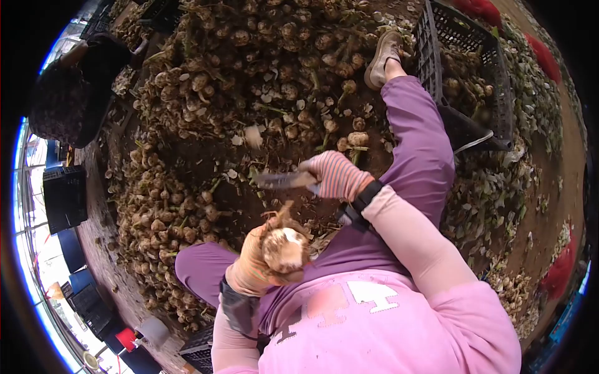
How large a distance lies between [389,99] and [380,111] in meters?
0.13

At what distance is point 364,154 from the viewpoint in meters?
0.55

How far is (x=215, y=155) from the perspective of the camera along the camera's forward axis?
63.6 cm

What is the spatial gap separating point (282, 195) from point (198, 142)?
0.39 meters

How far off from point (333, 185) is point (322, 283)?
0.17 metres

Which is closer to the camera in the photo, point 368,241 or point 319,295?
point 319,295

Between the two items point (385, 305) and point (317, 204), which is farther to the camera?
point (317, 204)

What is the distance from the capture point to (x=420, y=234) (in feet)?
0.84

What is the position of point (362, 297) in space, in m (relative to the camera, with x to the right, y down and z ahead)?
(0.073, 0.132, 0.214)

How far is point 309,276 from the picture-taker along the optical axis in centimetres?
33.4

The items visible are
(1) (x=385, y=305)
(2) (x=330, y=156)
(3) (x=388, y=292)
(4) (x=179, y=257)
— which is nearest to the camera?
(1) (x=385, y=305)

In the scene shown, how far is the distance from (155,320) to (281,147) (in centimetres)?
118.9

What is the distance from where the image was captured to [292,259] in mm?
183

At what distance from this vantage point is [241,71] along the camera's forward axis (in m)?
0.47

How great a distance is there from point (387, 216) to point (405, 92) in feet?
0.99

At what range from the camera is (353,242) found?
370 millimetres

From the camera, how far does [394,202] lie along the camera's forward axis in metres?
0.29

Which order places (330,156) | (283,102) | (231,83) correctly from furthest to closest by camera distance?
(283,102) > (231,83) > (330,156)

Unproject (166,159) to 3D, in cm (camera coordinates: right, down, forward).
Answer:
(-59.5, -15.3, 64.9)

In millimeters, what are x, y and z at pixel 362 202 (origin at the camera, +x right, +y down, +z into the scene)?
(95, 12, 313)

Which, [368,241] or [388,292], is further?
[368,241]

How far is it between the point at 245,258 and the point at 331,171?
197 mm

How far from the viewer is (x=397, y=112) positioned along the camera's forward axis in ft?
1.21
